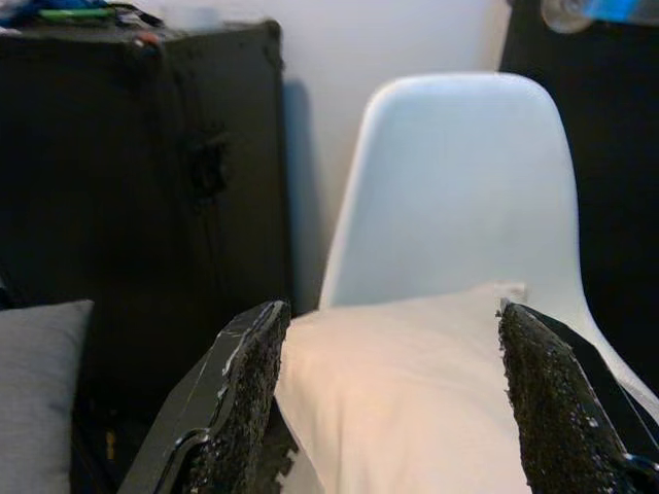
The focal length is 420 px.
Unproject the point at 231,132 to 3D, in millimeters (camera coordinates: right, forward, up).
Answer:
(-145, 598, 163)

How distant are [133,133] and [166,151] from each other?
0.043 m

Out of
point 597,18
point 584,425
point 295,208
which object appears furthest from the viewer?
point 295,208

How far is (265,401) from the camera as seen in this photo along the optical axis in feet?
0.310

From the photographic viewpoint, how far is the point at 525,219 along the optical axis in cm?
56.1

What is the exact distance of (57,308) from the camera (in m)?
0.558

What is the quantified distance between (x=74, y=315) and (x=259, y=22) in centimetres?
52.6

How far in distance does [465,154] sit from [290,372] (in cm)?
33.7

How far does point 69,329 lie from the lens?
543 mm

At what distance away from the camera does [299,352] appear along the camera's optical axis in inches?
17.38

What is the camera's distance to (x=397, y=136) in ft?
1.616

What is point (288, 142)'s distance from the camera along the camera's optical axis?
2.785 ft

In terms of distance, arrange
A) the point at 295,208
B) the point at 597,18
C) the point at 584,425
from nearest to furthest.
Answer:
1. the point at 584,425
2. the point at 597,18
3. the point at 295,208

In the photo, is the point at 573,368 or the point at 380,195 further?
the point at 380,195

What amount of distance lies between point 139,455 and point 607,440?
7.2cm

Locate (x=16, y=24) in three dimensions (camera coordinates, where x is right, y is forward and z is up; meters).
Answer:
(-0.416, 0.551, 0.293)

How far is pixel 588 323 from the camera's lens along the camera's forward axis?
58.7 centimetres

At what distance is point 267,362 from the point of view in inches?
3.77

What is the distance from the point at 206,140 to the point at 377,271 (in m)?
0.278

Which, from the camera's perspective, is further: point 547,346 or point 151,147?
point 151,147

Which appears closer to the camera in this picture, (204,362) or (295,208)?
(204,362)

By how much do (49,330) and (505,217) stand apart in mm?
609

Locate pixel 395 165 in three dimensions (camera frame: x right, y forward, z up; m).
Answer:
(0.077, 0.500, 0.097)
